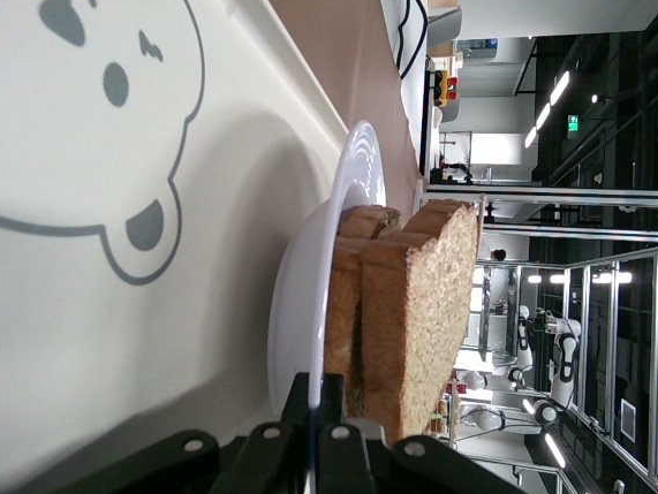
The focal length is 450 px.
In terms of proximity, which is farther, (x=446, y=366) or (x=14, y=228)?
(x=446, y=366)

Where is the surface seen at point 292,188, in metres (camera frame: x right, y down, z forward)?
(-0.020, -0.032, 0.247)

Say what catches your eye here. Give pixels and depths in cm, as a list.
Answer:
- stacked slices (429, 311): 19.5 cm

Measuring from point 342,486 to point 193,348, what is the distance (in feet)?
0.28

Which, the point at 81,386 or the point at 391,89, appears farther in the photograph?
the point at 391,89

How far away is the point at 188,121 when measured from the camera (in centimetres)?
14.9

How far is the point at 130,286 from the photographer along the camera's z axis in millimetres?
126

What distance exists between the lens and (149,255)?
0.437ft

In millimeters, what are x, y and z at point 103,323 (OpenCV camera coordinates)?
(-58, 20, 117)

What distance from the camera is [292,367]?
6.48 inches

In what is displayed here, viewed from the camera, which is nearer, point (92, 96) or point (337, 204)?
point (92, 96)

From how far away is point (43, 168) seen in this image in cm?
9.8

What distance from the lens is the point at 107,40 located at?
0.371 ft

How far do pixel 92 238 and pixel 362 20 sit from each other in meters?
0.38

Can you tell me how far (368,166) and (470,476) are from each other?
0.18m

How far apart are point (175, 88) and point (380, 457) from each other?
0.12 m

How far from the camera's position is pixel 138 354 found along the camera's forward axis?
131 mm

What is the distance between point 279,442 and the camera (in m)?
0.11
